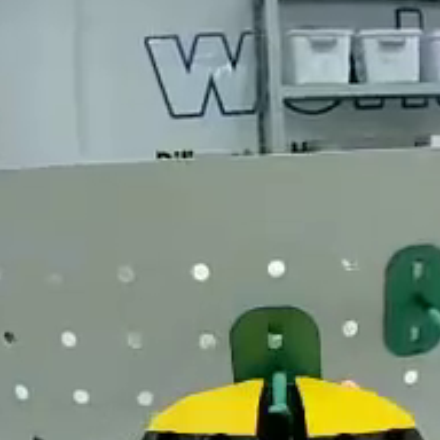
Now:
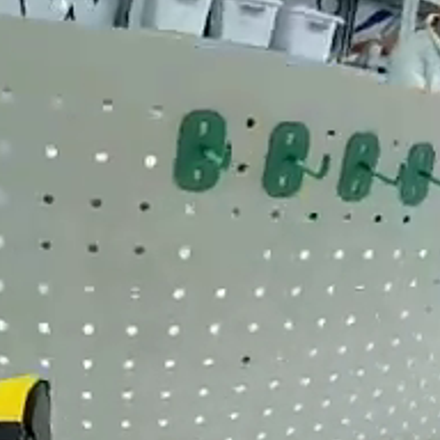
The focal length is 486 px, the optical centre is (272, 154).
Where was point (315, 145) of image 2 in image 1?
out of view
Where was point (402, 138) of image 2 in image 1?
out of view
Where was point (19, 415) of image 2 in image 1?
on the gripper
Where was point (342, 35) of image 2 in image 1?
out of view
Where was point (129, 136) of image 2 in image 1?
[165, 315]
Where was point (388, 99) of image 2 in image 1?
out of view
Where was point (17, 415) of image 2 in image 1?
on the gripper
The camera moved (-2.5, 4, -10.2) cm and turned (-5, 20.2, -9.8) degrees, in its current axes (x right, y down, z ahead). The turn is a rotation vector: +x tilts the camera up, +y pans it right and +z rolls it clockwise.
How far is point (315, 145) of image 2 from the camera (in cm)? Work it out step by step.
Match in image 1: out of view, so can't triangulate
Estimated depth ~ 28.6 cm
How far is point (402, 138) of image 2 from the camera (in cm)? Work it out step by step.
Match in image 1: out of view, so can't triangulate
Estimated depth ~ 31.2 cm
